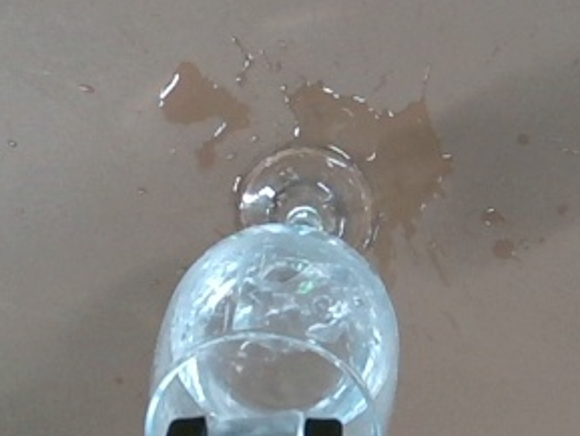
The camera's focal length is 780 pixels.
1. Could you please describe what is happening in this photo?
A clear stemmed glass is held upright in front of the camera, with two black gripper tips visible at the bottom edge. Behind its base, a brownish liquid is splashed across a plain brownish-grey surface in puddles and scattered droplets.
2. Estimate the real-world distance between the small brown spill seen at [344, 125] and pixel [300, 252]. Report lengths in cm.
around 11.1 centimeters
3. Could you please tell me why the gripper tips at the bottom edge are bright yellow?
They aren't yellow; they're black.
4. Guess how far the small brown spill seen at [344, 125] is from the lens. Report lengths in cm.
around 37.9 centimeters
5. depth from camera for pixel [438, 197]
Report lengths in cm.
around 38.6 centimeters
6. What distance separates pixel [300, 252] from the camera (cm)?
around 28.7 centimeters
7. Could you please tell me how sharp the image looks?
Somewhat soft and grainy
